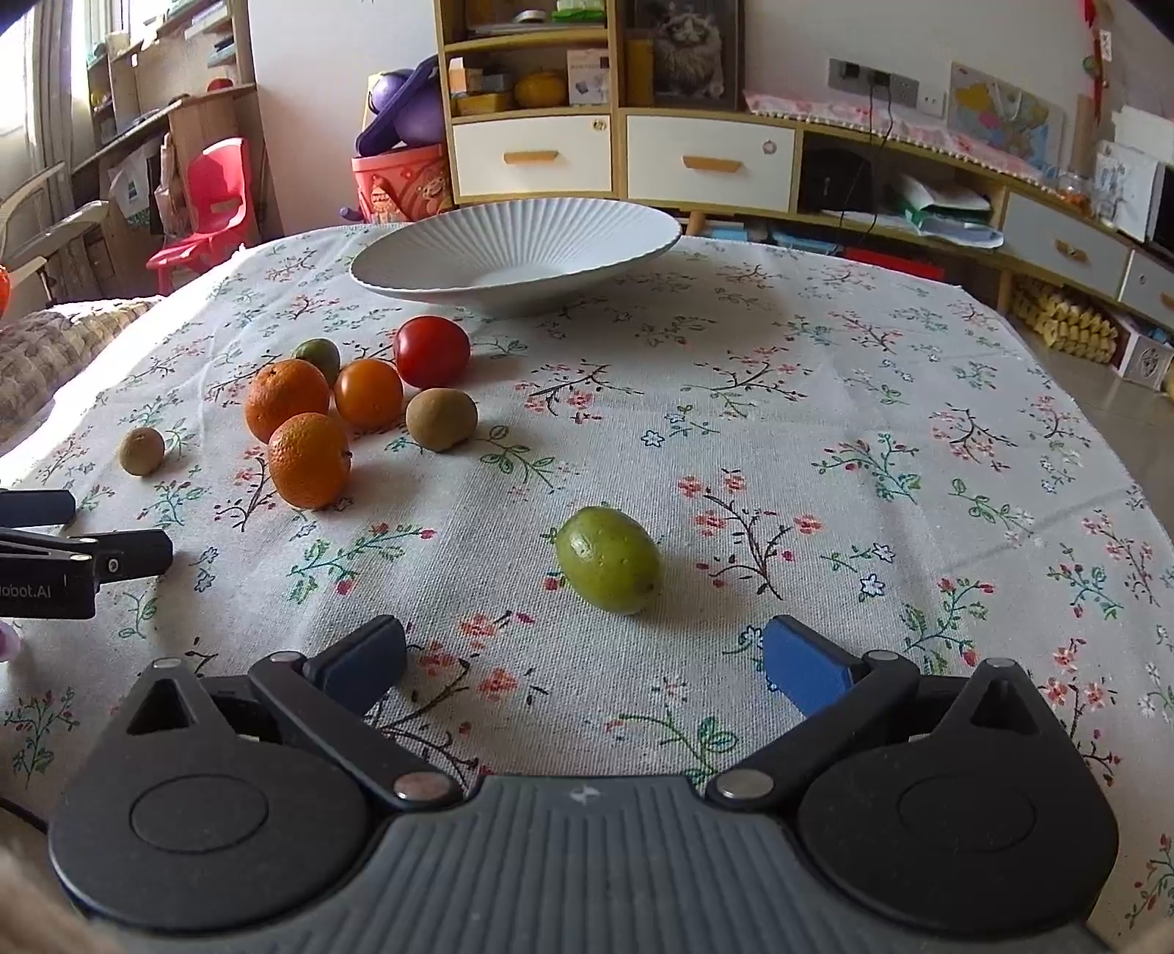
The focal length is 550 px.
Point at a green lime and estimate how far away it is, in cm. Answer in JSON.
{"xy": [607, 558], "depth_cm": 14.5}
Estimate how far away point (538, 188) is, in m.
1.08
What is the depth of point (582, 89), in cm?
101.0
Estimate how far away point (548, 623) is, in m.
0.15
